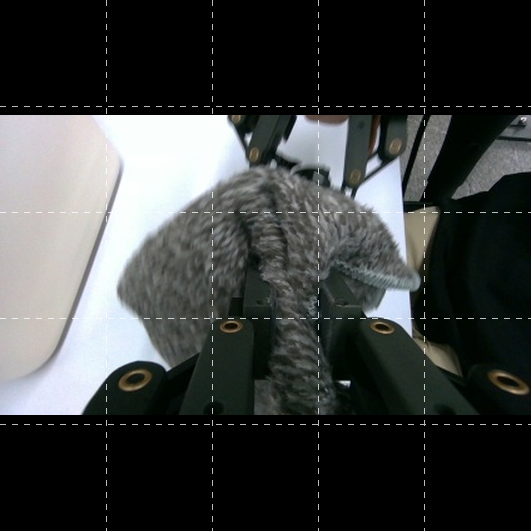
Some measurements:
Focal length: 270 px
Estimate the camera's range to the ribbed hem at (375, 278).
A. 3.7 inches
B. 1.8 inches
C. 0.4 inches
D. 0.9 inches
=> A.
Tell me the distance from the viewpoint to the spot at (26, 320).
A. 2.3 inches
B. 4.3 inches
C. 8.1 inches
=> C.
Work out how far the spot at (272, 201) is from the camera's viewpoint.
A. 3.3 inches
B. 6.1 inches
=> A.
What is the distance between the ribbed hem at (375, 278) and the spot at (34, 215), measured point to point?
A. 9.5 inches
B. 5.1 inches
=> A.
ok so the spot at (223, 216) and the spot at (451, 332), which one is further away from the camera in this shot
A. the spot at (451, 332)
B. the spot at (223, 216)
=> A.
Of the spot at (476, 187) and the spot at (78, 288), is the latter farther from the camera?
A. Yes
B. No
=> B.
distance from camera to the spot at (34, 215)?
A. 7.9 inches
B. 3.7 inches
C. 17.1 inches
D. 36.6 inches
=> A.
